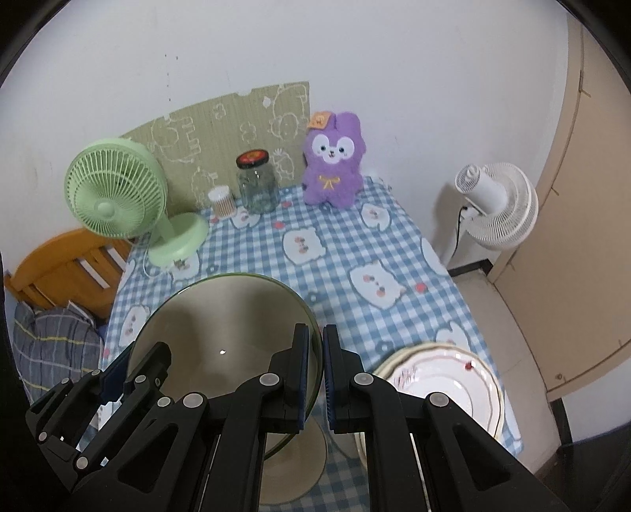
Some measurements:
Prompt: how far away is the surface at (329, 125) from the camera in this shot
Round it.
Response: 18 in

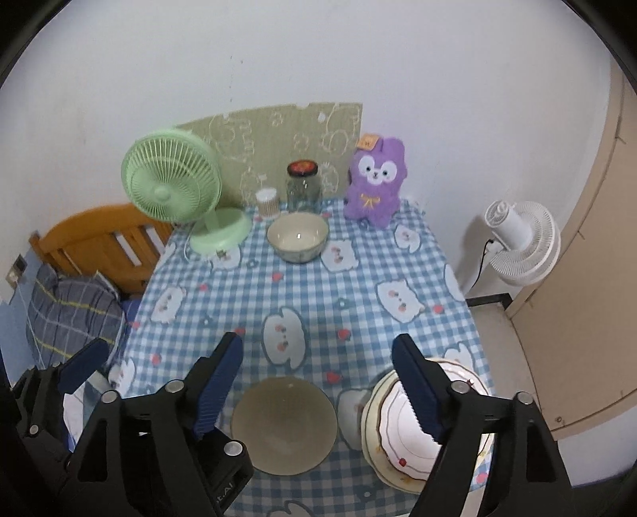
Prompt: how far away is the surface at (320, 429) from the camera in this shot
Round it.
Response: 10 in

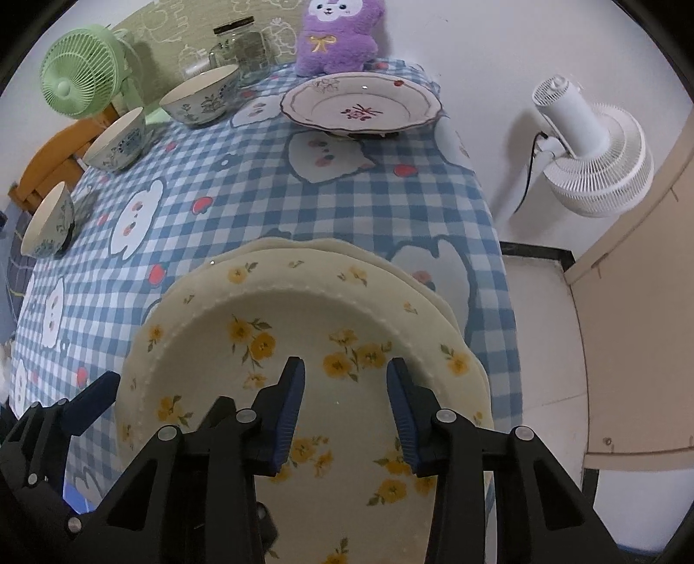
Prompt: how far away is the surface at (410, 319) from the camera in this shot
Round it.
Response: 5 in

